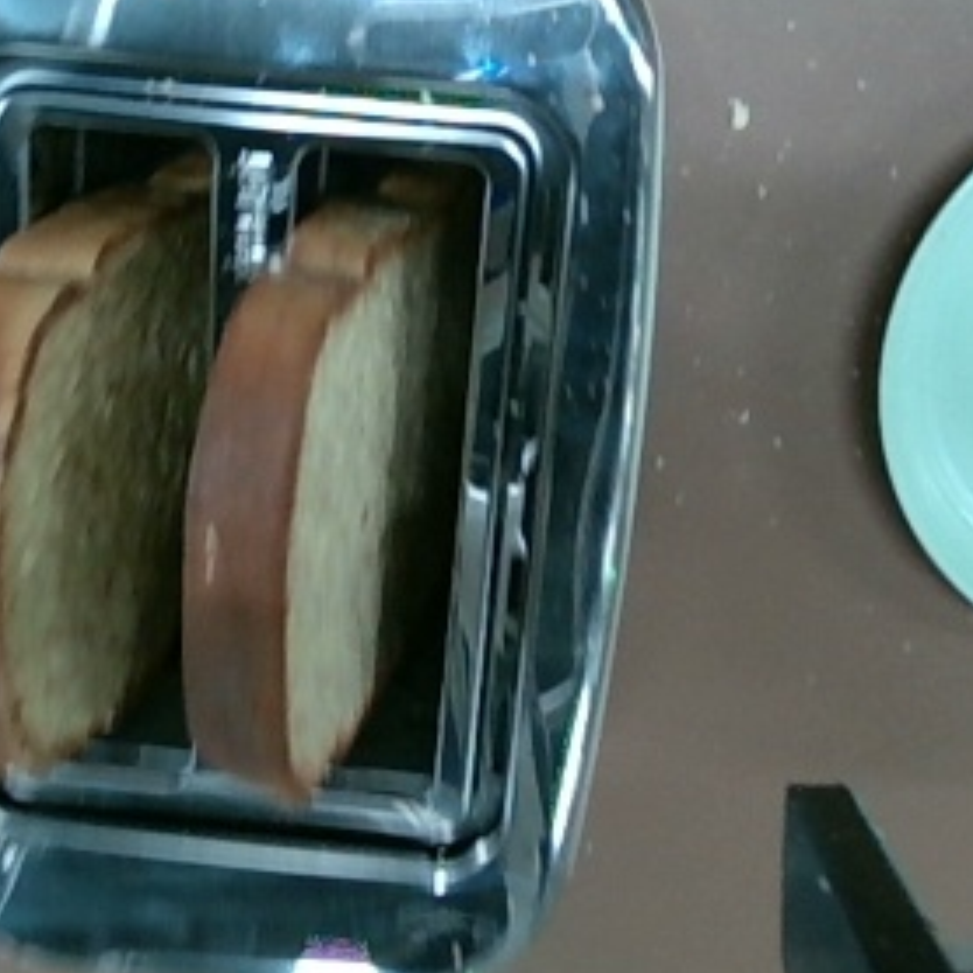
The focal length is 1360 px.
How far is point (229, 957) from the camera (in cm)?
29.8
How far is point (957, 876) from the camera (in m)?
0.487
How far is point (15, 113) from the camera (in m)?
0.255
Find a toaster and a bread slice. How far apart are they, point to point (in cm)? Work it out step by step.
Toaster: at (316, 8), depth ≈ 24.6 cm
Bread slice: at (61, 358), depth ≈ 23.9 cm
Difference across the image ≈ 7.7 cm
Depth difference = 24.6 - 23.9 = 0.7 cm
Total distance = sqrt(difference across the image^2 + depth difference^2) = sqrt(7.7^2 + 0.7^2) = 7.7 cm
